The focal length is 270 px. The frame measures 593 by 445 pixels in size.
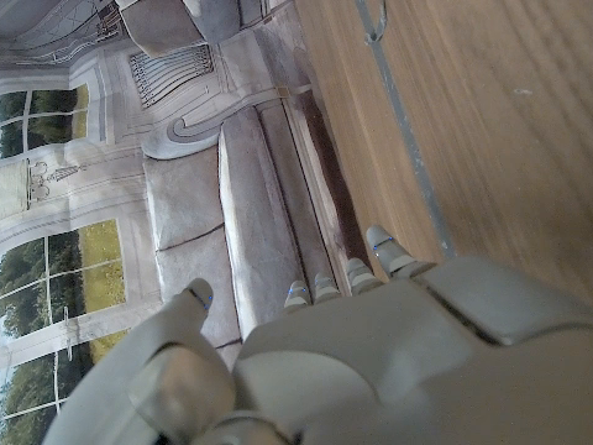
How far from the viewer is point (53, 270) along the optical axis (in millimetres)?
468

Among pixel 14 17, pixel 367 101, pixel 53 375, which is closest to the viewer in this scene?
pixel 367 101

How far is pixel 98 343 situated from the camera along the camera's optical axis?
446 millimetres

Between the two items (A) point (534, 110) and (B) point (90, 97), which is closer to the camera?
(A) point (534, 110)

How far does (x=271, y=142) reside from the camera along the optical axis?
518mm

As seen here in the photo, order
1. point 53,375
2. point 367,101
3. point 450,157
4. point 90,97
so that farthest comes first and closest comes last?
point 90,97, point 53,375, point 367,101, point 450,157

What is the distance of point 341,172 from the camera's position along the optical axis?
20.27 inches

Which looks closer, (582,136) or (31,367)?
(582,136)

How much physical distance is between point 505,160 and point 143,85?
2.291 ft

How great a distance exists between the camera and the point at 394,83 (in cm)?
23.4

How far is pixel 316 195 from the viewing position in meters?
0.497

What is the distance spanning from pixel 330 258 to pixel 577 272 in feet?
1.167

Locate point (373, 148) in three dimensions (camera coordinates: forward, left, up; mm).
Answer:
(322, -86, 77)

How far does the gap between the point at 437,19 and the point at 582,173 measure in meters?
0.108

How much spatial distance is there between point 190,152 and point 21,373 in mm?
466

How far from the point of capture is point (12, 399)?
16.71 inches

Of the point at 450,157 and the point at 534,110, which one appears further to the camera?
the point at 450,157

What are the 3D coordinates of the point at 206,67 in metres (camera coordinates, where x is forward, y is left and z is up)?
(0.591, 0.196, 0.309)

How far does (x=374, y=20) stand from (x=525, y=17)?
15.4 centimetres

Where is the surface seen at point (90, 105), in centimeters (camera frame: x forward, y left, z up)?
(60.9, 47.7, 24.8)

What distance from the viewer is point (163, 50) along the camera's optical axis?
2.058ft

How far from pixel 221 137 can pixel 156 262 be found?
256mm

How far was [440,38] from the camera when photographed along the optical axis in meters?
0.166
